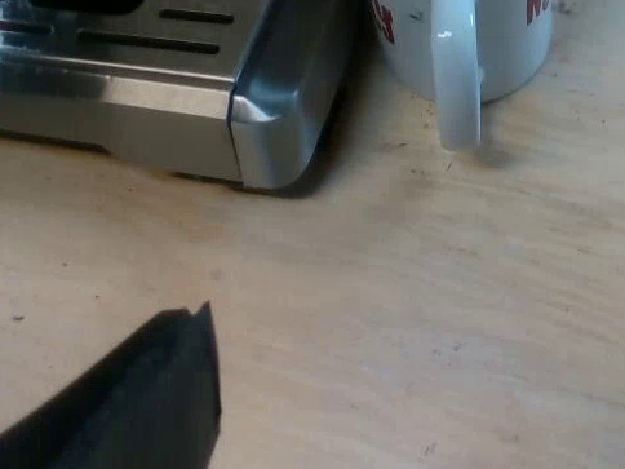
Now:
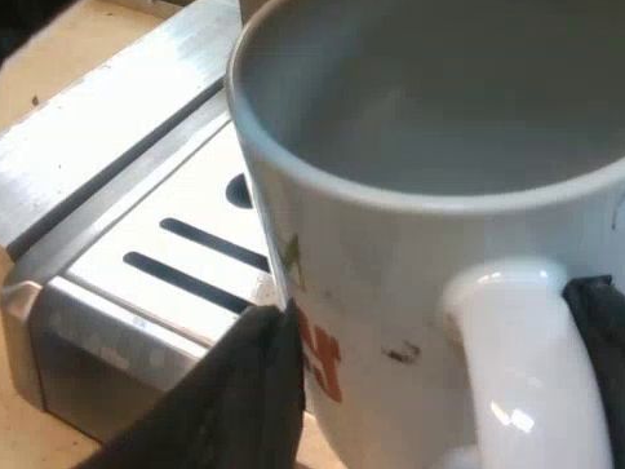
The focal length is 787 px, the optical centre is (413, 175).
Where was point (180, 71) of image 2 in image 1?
out of view
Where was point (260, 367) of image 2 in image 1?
on the gripper
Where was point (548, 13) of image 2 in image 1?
out of view
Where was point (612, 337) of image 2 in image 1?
on the gripper
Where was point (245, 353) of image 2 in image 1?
on the gripper
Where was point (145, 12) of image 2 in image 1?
out of view
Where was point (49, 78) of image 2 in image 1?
out of view
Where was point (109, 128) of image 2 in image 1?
out of view
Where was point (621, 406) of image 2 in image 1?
on the gripper
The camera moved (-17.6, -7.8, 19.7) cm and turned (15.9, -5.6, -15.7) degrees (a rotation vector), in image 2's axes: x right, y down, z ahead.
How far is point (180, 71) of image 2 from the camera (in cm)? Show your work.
Same point in image 1: out of view, so can't triangulate
Depth ~ 31.5 cm
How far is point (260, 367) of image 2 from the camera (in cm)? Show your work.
Same point in image 1: it moves with the camera, so can't triangulate
Depth ~ 10.7 cm
